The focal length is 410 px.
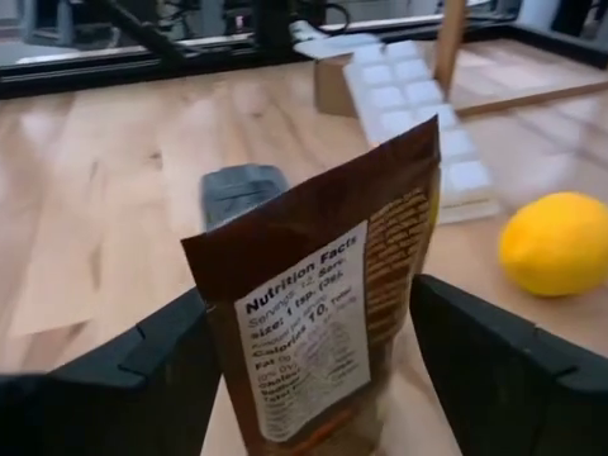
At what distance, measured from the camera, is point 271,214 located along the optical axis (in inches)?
2.99

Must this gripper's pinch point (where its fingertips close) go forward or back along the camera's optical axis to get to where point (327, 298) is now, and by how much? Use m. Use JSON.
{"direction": "back", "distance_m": 0.018}

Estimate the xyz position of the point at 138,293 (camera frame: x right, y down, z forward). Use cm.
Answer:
(-9.4, 3.7, 22.7)

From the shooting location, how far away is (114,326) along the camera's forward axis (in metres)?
0.209

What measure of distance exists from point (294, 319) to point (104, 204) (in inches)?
10.07

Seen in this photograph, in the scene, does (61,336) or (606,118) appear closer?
(61,336)

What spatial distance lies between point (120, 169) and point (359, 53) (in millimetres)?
227

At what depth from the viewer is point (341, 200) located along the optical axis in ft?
0.273

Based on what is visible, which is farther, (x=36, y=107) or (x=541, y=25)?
(x=541, y=25)

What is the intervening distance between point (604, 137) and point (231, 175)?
0.333 metres

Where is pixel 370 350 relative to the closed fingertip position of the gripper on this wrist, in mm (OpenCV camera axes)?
(12, 15, 3)

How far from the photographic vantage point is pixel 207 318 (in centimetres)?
7.9

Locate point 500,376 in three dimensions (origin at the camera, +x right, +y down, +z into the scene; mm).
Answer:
(34, 26, 72)

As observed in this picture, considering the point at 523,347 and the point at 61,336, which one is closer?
the point at 523,347

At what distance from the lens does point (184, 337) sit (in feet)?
0.229

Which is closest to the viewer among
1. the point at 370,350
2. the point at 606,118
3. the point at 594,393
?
the point at 594,393

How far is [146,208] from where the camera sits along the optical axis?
0.292 m

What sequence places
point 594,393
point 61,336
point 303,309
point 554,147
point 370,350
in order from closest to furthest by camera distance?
point 594,393 → point 303,309 → point 370,350 → point 61,336 → point 554,147

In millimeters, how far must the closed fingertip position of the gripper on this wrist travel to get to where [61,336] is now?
164

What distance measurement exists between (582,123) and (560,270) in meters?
0.268

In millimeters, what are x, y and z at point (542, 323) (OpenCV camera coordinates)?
(121, 48, 212)

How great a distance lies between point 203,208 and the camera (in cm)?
28.8

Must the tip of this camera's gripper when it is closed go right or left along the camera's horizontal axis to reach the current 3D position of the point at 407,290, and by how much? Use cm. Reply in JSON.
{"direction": "right", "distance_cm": 2.2}

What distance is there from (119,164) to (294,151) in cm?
15.1

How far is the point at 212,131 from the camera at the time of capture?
1.285ft

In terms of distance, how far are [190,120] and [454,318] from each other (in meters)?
0.378

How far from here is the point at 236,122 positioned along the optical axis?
0.407 m
